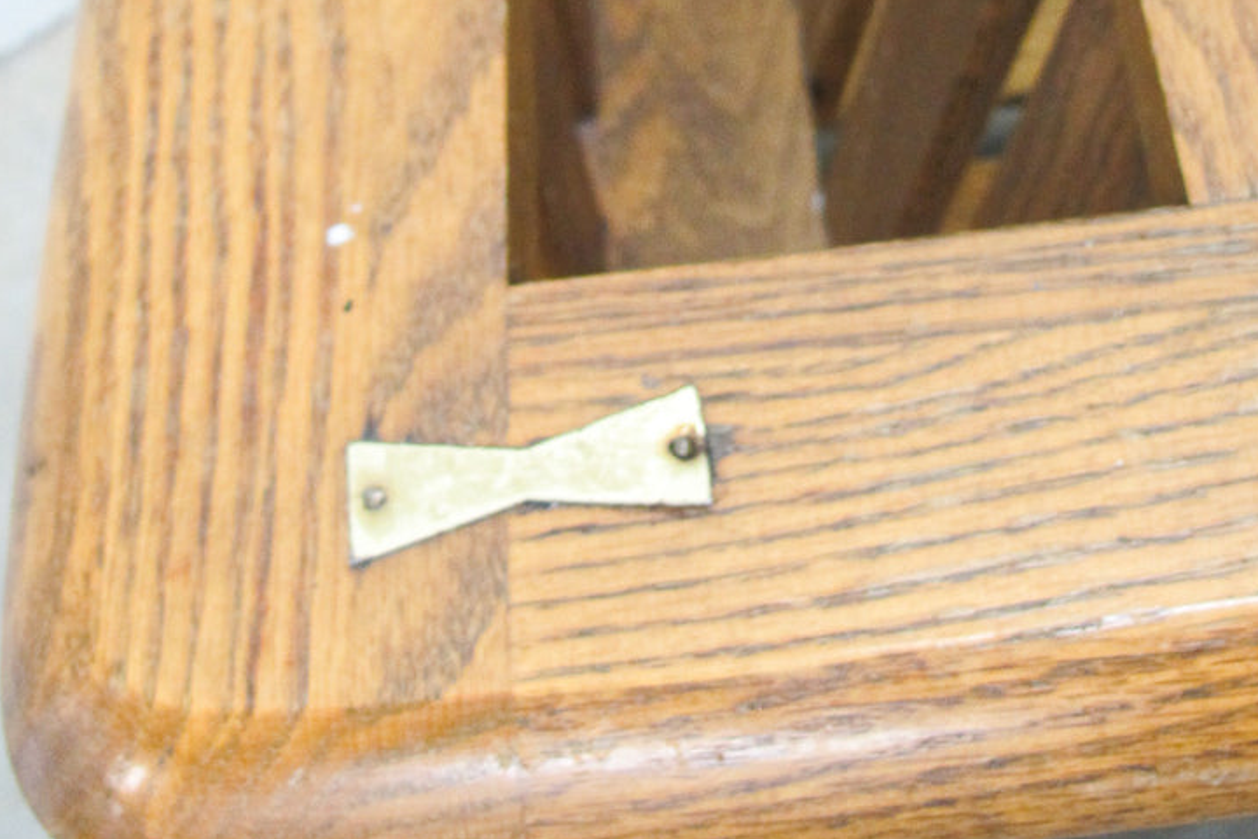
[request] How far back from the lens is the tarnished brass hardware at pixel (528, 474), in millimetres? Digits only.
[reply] 520
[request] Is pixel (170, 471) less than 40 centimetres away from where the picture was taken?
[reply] no
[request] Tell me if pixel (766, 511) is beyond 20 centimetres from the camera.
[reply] yes
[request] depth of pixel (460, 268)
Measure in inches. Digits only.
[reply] 21.4
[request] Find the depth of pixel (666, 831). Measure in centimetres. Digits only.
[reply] 51.0
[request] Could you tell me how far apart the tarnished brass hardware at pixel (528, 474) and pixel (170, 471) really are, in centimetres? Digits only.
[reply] 6.2
